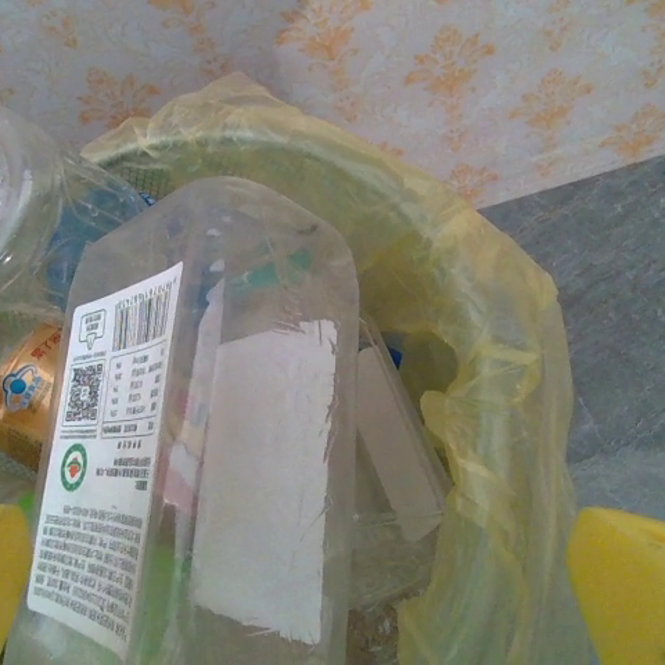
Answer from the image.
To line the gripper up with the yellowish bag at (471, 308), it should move 4.7 cm right and 1.4 cm up.
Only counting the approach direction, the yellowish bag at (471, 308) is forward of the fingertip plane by 6.4 cm.
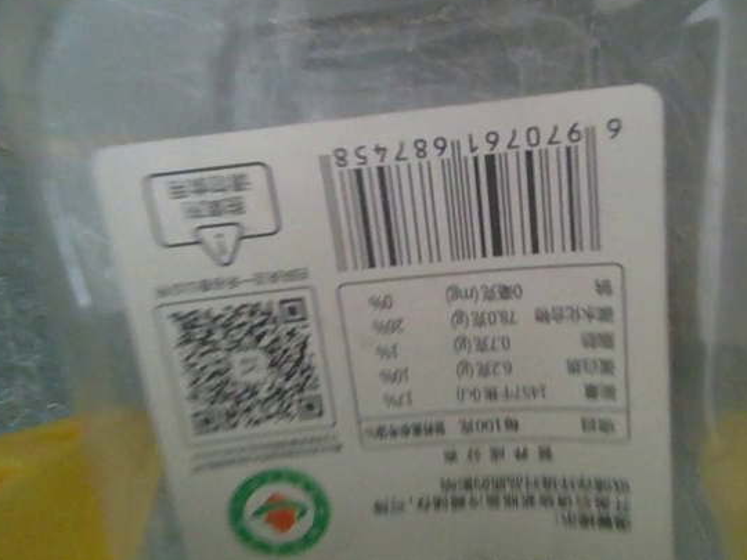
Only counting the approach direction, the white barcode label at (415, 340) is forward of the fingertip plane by 2.7 cm.
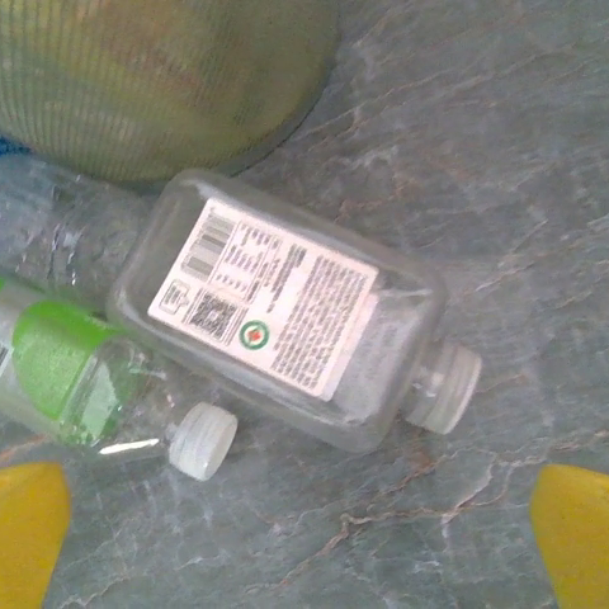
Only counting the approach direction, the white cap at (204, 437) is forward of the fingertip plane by 9.9 cm.
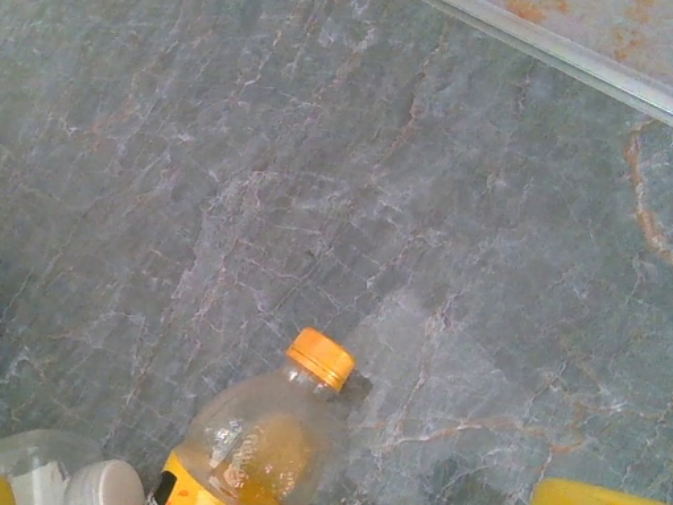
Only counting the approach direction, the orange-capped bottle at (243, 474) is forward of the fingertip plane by 8.8 cm.
